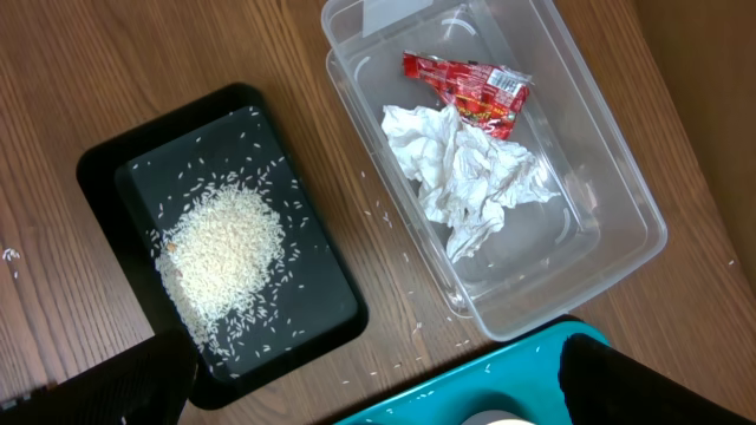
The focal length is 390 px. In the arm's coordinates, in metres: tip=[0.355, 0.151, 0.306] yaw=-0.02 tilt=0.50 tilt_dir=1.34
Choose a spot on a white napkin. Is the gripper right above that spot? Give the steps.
White napkin: pixel (476, 170)
Spot straight below the gripper: (343, 255)
Offset right in the image ≈ 0.129 m
Offset up in the image ≈ 0.089 m
Image right, in the arm's axes = (cos(yaw), sin(yaw)) = (cos(-0.02), sin(-0.02)) = (1.000, -0.020)
Image up, in the arm's axes = (-sin(yaw), cos(yaw)) = (0.020, 1.000)
Move = offset right * image right + offset up * image up = 0.129 * (1.000, -0.020) + 0.089 * (0.020, 1.000) = (0.131, 0.086) m
Target = tip + move = (0.355, 0.151) + (0.131, 0.086) = (0.486, 0.237) m
Length of the move = sqrt(0.131^2 + 0.086^2) = 0.157 m
Lined up (within 0.02 m)? 0.157 >= 0.02, so no
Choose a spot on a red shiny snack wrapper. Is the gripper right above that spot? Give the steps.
Red shiny snack wrapper: pixel (487, 90)
Spot straight below the gripper: (343, 255)
Offset right in the image ≈ 0.141 m
Offset up in the image ≈ 0.171 m
Image right, in the arm's axes = (cos(yaw), sin(yaw)) = (cos(-0.02), sin(-0.02)) = (1.000, -0.020)
Image up, in the arm's axes = (-sin(yaw), cos(yaw)) = (0.020, 1.000)
Move = offset right * image right + offset up * image up = 0.141 * (1.000, -0.020) + 0.171 * (0.020, 1.000) = (0.144, 0.168) m
Target = tip + move = (0.355, 0.151) + (0.144, 0.168) = (0.499, 0.319) m
Length of the move = sqrt(0.144^2 + 0.168^2) = 0.221 m
Lined up (within 0.02 m)? 0.221 >= 0.02, so no
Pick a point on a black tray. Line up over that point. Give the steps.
Black tray: pixel (130, 169)
Spot straight below the gripper: (343, 255)
Offset right in the image ≈ -0.219 m
Offset up in the image ≈ 0.087 m
Image right, in the arm's axes = (cos(yaw), sin(yaw)) = (cos(-0.02), sin(-0.02)) = (1.000, -0.020)
Image up, in the arm's axes = (-sin(yaw), cos(yaw)) = (0.020, 1.000)
Move = offset right * image right + offset up * image up = -0.219 * (1.000, -0.020) + 0.087 * (0.020, 1.000) = (-0.217, 0.091) m
Target = tip + move = (0.355, 0.151) + (-0.217, 0.091) = (0.138, 0.242) m
Length of the move = sqrt((-0.217)^2 + 0.091^2) = 0.235 m
Lined up to begin with (within 0.02 m)? 0.235 >= 0.02, so no
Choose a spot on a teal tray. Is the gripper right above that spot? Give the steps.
Teal tray: pixel (508, 381)
Spot straight below the gripper: (343, 255)
Offset right in the image ≈ 0.181 m
Offset up in the image ≈ -0.136 m
Image right, in the arm's axes = (cos(yaw), sin(yaw)) = (cos(-0.02), sin(-0.02)) = (1.000, -0.020)
Image up, in the arm's axes = (-sin(yaw), cos(yaw)) = (0.020, 1.000)
Move = offset right * image right + offset up * image up = 0.181 * (1.000, -0.020) + (-0.136) * (0.020, 1.000) = (0.178, -0.140) m
Target = tip + move = (0.355, 0.151) + (0.178, -0.140) = (0.533, 0.011) m
Length of the move = sqrt(0.178^2 + (-0.140)^2) = 0.226 m
Lined up (within 0.02 m)? 0.226 >= 0.02, so no
